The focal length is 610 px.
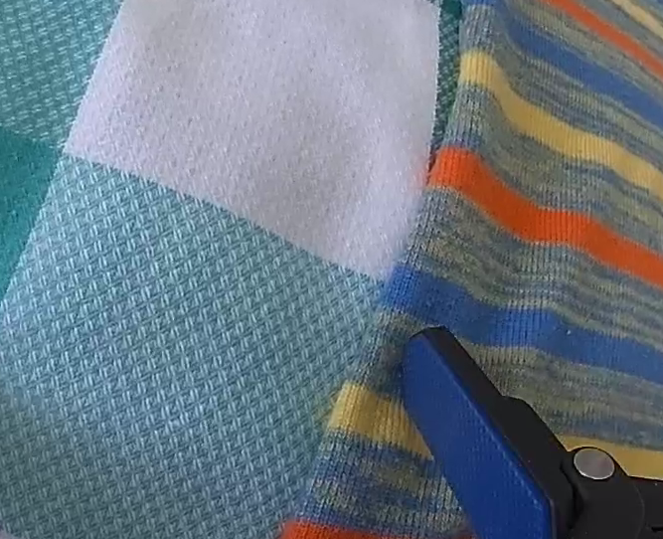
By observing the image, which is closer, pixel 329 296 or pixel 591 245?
pixel 329 296

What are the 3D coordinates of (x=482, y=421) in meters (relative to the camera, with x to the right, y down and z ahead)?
(0.024, 0.024, 0.091)

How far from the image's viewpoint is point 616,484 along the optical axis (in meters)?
0.08

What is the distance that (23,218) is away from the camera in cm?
9.8

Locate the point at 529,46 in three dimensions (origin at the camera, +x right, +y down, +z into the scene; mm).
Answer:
(59, -59, 160)

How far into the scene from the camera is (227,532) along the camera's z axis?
105mm

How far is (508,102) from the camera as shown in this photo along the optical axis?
5.77 inches

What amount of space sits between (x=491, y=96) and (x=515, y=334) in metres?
0.06

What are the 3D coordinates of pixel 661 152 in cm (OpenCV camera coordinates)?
(11.0, -3.0, 17.7)

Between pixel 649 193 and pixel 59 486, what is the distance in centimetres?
16.9

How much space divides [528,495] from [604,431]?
0.07m

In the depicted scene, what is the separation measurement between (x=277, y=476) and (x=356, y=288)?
39 mm

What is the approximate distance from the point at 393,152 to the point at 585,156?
0.205 feet

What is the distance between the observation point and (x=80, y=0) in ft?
0.36

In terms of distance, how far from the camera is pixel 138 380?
4.02 inches

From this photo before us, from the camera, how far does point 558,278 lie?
0.460 ft

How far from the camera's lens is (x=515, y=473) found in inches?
3.20

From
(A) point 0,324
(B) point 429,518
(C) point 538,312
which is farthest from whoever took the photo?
(C) point 538,312

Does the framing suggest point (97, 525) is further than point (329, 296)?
No

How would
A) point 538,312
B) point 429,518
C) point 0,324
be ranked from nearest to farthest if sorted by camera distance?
point 0,324
point 429,518
point 538,312

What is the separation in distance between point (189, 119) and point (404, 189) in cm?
4.8

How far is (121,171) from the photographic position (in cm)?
10.7
